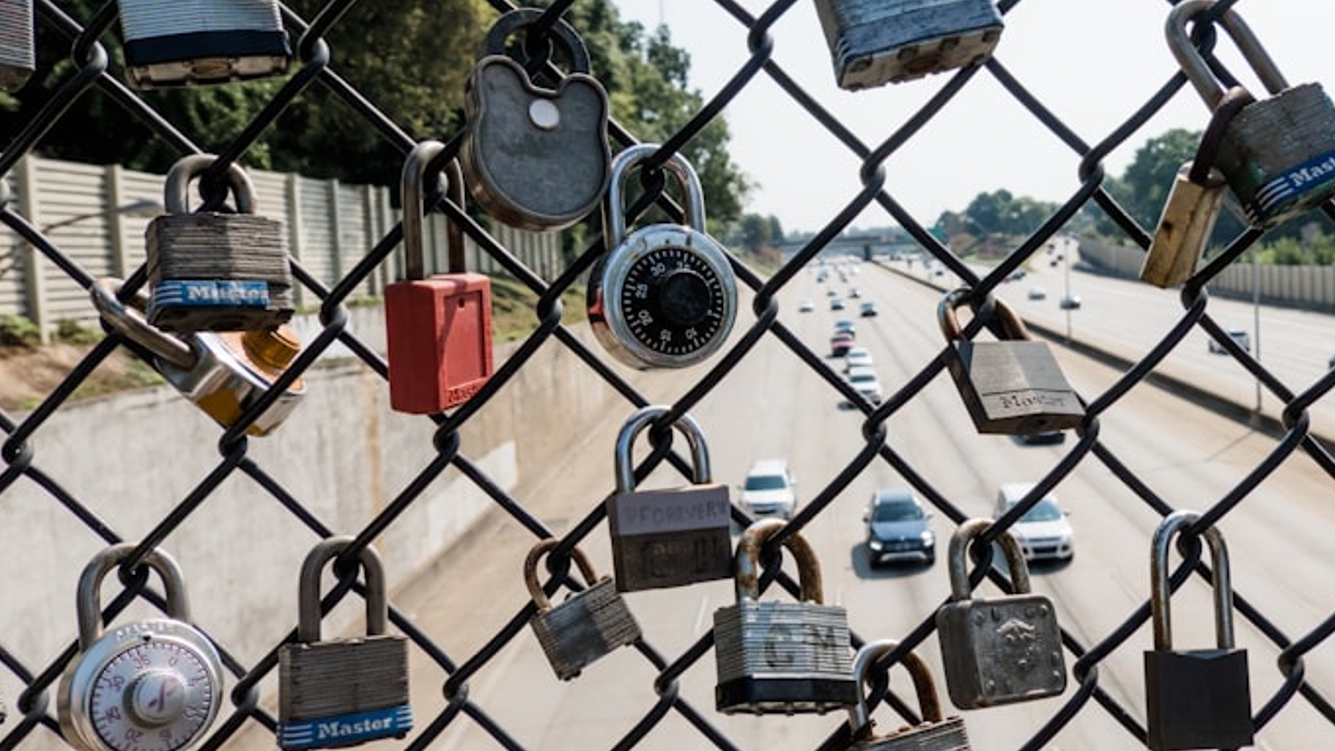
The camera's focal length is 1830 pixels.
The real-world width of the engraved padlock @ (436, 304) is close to 3 cm.
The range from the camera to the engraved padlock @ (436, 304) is 55 cm.
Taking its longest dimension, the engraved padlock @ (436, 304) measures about 8 cm.
